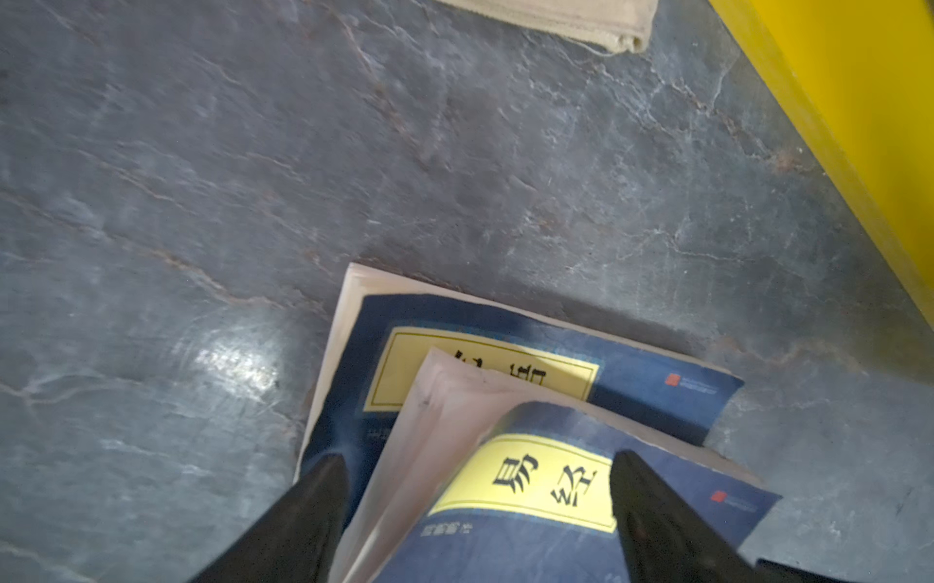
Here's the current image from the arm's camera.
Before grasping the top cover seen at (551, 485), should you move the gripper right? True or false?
true

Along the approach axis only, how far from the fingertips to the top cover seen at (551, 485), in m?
approx. 0.020 m

